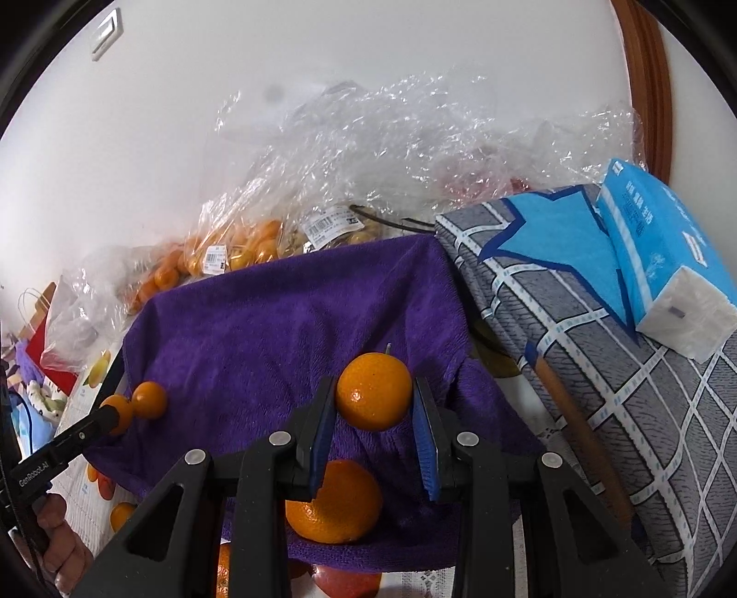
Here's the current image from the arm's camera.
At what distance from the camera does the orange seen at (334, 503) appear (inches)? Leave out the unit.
3.5
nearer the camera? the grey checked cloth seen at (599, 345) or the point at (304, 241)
grey checked cloth seen at (599, 345)
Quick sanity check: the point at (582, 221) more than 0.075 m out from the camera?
Yes
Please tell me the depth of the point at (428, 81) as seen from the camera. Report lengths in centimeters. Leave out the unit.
24.9
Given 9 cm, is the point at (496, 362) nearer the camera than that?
No
